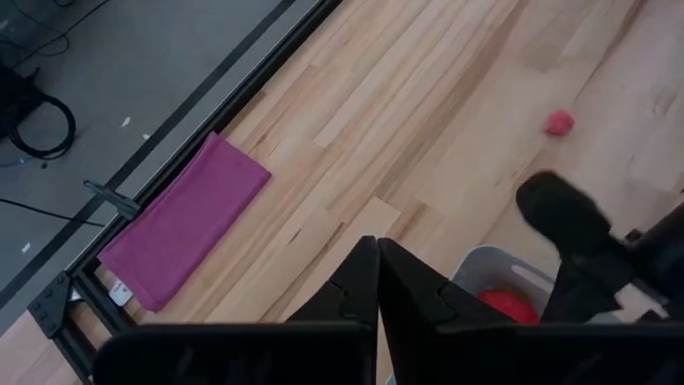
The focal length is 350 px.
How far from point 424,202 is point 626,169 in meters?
0.234

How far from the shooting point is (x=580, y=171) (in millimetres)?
404

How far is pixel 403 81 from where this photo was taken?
0.494m

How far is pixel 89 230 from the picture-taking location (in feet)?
5.051

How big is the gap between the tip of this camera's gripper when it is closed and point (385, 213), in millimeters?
320

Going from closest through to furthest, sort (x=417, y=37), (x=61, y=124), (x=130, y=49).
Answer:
(x=417, y=37)
(x=61, y=124)
(x=130, y=49)

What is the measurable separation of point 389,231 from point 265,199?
0.170m

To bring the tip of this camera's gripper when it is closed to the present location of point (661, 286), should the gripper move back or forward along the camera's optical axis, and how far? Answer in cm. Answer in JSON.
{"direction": "forward", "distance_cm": 8.3}

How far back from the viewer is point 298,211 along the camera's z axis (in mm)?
448

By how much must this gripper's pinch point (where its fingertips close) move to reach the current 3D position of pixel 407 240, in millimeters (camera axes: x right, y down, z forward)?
(65, 34, 301)

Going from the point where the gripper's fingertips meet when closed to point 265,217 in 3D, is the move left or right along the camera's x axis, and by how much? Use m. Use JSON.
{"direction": "left", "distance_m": 0.113}

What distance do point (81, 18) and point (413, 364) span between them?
285.2cm

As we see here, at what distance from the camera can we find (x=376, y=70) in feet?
1.672

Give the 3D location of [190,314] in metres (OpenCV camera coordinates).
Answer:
(-0.188, 0.146, 0.421)

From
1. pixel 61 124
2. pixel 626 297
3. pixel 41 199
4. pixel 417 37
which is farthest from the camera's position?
pixel 61 124

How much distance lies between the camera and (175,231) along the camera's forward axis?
0.454 metres

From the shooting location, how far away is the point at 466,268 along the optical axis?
13.21 inches

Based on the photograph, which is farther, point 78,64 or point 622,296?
point 78,64

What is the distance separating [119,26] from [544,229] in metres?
2.548

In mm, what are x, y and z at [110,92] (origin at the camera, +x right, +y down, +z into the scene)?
(-1249, -551, 1829)

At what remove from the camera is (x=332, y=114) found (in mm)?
493

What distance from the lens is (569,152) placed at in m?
0.415

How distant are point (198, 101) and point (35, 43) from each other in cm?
129.0

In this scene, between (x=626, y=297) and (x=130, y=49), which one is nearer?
(x=626, y=297)

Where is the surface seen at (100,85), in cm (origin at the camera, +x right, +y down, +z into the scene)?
(-132.8, -60.3, 186.6)

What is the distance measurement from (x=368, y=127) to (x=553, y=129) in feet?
0.754

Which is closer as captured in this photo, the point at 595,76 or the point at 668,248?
the point at 668,248
